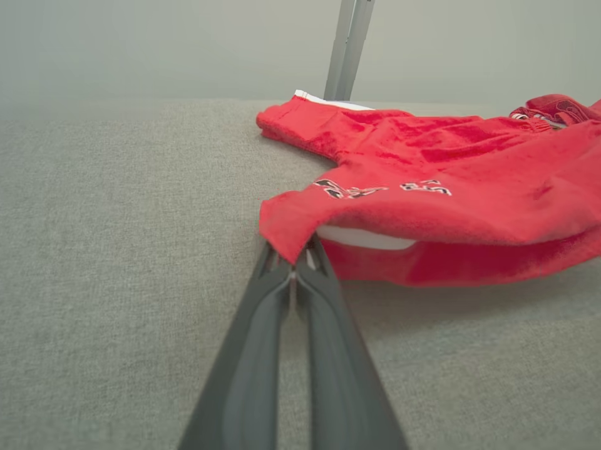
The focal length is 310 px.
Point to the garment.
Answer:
(441, 193)

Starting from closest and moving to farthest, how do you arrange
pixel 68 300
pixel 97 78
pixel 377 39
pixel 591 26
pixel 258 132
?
pixel 68 300
pixel 258 132
pixel 97 78
pixel 377 39
pixel 591 26

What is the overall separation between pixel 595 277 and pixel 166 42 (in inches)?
27.96

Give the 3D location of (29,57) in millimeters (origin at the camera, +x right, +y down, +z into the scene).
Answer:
(-508, -315, 507)

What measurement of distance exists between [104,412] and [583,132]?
1.126 ft

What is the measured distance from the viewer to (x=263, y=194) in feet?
0.813

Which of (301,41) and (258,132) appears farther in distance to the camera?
(301,41)

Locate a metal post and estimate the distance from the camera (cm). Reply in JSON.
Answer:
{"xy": [346, 49], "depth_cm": 68.5}

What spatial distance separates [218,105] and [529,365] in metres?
0.383

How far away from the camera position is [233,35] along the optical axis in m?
0.592

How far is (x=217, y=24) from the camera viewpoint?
1.877ft

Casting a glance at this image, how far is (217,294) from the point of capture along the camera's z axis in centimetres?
18.1

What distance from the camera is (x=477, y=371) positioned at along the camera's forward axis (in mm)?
182

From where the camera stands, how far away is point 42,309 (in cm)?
15.7

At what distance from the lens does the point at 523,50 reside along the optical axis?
0.809 metres

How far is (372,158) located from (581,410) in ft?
0.705

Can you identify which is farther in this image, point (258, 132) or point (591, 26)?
point (591, 26)

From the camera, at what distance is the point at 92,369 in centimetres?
14.3

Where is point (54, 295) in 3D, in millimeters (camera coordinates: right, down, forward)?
(-141, 41, 163)
